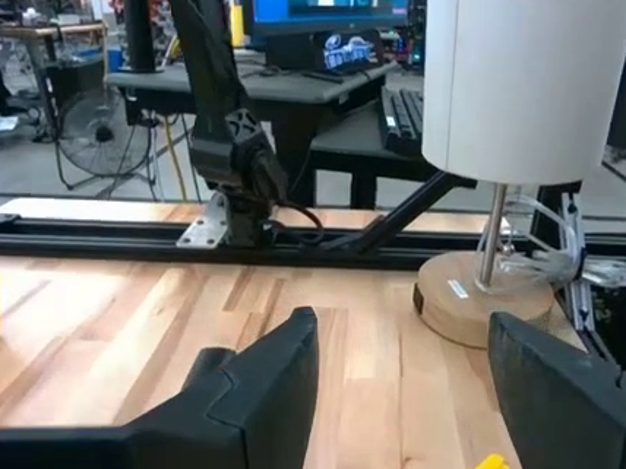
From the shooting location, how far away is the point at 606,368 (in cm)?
7.0

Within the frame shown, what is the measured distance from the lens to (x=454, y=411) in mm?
367

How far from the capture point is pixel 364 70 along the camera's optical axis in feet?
3.462

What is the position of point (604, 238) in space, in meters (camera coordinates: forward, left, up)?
(0.596, -0.392, -0.006)

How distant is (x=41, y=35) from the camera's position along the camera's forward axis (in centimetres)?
375.4

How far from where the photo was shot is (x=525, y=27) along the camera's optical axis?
0.306 metres

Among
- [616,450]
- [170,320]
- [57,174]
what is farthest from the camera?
[57,174]

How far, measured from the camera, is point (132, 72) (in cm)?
94.4

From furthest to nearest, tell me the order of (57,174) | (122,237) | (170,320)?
1. (57,174)
2. (122,237)
3. (170,320)

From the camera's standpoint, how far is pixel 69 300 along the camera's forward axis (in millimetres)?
524

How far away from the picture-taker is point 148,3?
0.859m

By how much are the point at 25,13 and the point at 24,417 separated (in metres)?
4.395

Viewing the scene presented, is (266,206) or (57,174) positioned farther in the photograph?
(57,174)

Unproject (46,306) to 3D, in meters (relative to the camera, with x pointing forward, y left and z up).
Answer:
(0.514, 0.273, -0.075)

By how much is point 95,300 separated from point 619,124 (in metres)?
4.221

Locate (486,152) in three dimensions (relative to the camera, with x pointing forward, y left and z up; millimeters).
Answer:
(346, -131, 61)

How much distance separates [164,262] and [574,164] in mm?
462

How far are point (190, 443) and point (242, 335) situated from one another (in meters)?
0.430

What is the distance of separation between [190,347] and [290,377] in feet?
1.292

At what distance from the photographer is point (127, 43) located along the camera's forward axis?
0.911 m

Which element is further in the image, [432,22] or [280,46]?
[280,46]

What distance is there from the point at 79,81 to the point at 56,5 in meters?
0.699

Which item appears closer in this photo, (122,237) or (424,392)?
(424,392)
